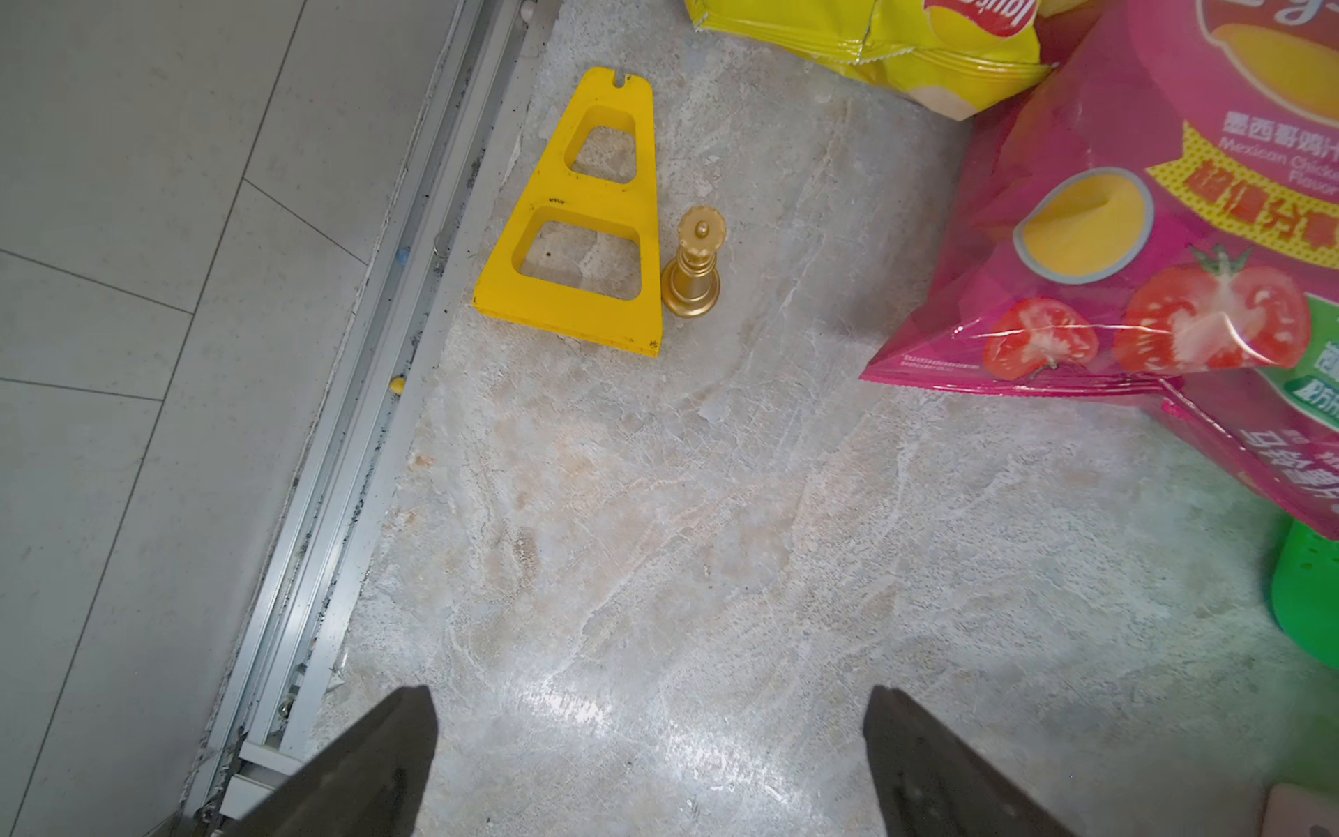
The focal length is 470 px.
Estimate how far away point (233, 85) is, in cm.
19.1
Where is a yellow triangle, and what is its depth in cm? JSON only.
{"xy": [587, 194], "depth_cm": 23.6}
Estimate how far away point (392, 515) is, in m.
0.24
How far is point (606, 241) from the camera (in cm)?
25.0
